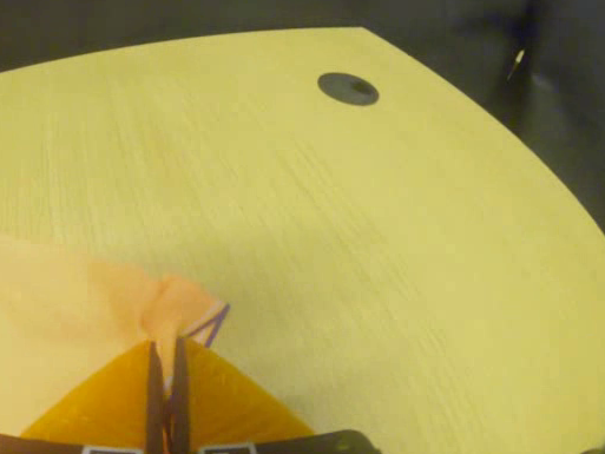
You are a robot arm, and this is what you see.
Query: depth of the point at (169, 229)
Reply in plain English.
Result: The scene depth at the point at (169, 229) is 17.0 cm.
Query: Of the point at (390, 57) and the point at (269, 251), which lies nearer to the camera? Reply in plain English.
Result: Between the point at (269, 251) and the point at (390, 57), the nearer to the camera turns out to be the point at (269, 251).
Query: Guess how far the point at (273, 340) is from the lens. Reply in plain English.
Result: The depth of the point at (273, 340) is 15.0 cm.
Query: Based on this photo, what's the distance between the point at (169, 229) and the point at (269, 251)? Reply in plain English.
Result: The actual distance between the point at (169, 229) and the point at (269, 251) is close to 4.9 cm.
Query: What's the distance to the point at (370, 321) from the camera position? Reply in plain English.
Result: The point at (370, 321) has a depth from the camera of 16.6 cm.
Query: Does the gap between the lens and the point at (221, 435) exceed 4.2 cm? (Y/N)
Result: Y
